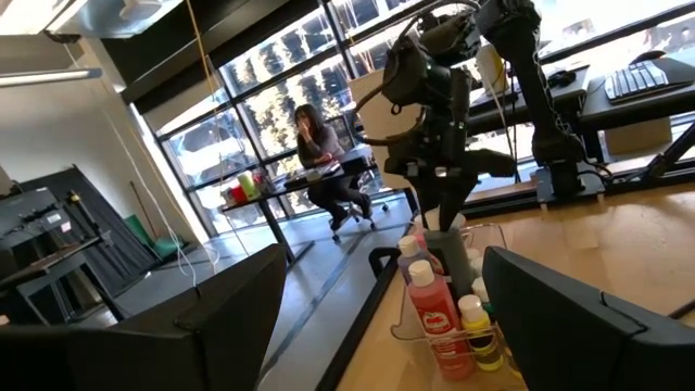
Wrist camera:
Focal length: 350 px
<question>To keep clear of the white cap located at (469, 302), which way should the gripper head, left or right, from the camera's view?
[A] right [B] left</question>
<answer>[B]</answer>
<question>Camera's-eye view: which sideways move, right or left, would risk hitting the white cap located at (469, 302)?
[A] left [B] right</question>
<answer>[B]</answer>
